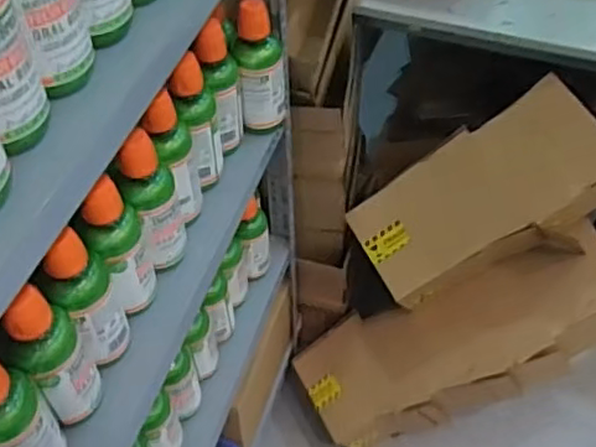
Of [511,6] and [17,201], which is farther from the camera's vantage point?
[511,6]

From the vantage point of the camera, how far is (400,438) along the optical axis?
1425mm

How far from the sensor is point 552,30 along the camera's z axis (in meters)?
1.196

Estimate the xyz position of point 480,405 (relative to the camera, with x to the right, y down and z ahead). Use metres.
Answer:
(0.348, 0.348, 1.344)

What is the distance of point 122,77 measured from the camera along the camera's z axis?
60.1cm

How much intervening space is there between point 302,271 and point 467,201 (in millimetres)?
359

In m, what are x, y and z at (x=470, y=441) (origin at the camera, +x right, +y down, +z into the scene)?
(0.351, 0.445, 1.432)

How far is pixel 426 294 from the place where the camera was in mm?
1289

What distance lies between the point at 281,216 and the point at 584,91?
72.8 cm

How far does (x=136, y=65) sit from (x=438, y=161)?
73.7 cm

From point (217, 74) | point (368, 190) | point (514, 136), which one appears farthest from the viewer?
point (368, 190)

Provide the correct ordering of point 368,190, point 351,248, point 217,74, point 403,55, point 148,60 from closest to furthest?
point 148,60 → point 217,74 → point 351,248 → point 368,190 → point 403,55

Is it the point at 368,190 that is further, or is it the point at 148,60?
the point at 368,190

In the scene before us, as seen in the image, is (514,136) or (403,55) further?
(403,55)

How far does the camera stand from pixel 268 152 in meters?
0.991

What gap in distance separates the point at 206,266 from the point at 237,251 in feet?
0.790

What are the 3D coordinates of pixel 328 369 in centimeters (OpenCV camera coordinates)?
(6.3, 30.0, 143.1)

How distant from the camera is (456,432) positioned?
4.645ft

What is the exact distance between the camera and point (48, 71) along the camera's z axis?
531 mm

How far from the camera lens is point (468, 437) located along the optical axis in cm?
143.7

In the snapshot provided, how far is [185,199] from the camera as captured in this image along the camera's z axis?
2.742ft

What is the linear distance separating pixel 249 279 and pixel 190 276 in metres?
0.318

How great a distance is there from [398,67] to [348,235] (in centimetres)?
71.1
